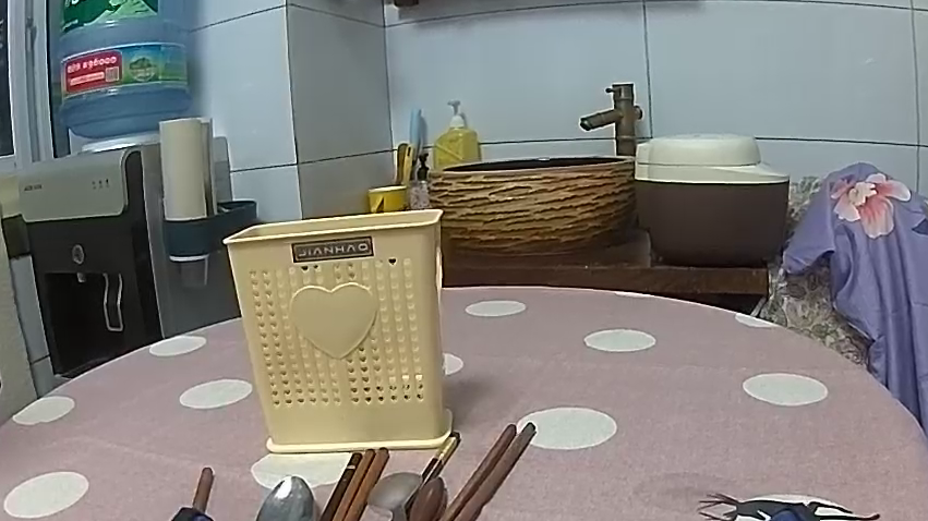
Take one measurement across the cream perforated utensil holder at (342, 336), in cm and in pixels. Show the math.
Physical span ≈ 13.1 cm
Edges: (246, 337), (439, 329)
Span in pixels = √((439 - 246)² + (337 - 329)²) = 193 px
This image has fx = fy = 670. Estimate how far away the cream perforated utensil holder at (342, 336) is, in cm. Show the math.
Depth = focal length · physical span / span in pixels = 670 · 13.1 / 193 = 45.5 cm
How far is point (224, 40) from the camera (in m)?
1.13
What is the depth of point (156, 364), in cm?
66.6
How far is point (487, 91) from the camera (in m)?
1.41
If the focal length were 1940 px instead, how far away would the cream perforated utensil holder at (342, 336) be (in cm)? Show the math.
Depth = focal length · physical span / span in pixels = 1940 · 13.1 / 193 = 131.7 cm
